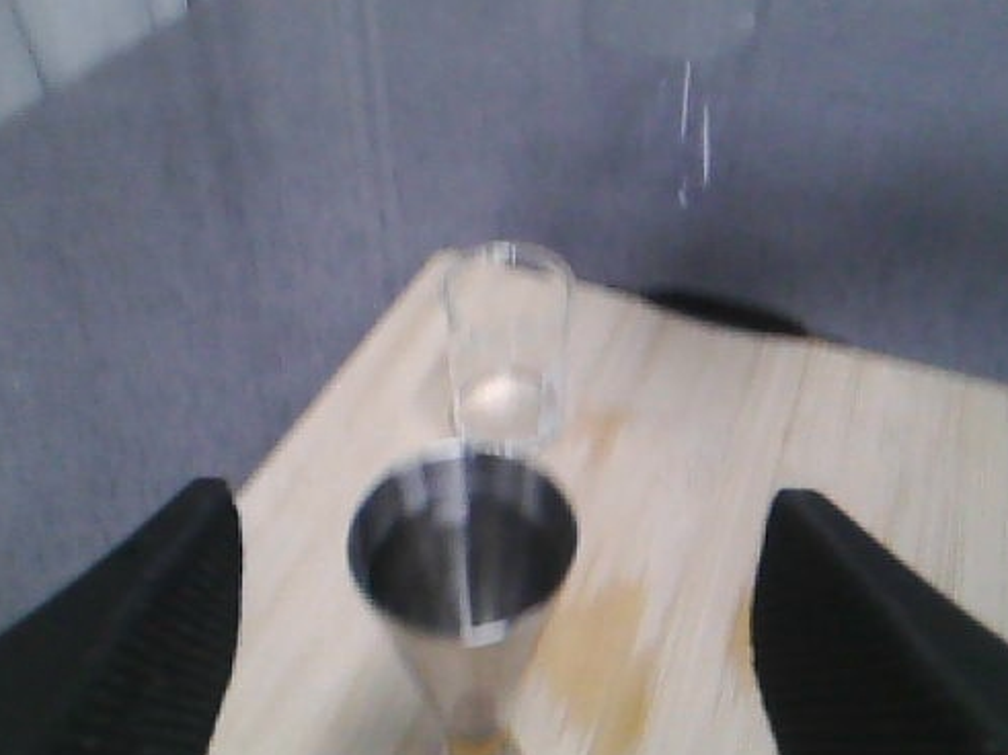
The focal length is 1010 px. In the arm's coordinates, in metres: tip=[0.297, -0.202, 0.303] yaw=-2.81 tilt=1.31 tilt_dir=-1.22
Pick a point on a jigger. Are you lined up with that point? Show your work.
Jigger: at (467, 534)
Going straight down, the gripper lands: below the picture
Error right in the picture: about -0.010 m
Error up in the picture: about 0.072 m
Picture right, in the arm's axes = (cos(yaw), sin(yaw)) = (cos(-2.81), sin(-2.81)) = (-0.946, -0.326)
Picture up, in the arm's axes = (-sin(yaw), cos(yaw)) = (0.326, -0.946)
Move = error right * picture right + error up * picture up = -0.010 * (-0.946, -0.326) + 0.072 * (0.326, -0.946) = (0.033, -0.065) m
Target = tip + move = (0.297, -0.202) + (0.033, -0.065) = (0.330, -0.267) m
Distance to move = sqrt(0.033^2 + (-0.065)^2) = 0.073 m
Lined up (within 0.02 m)? 0.073 >= 0.02, so no
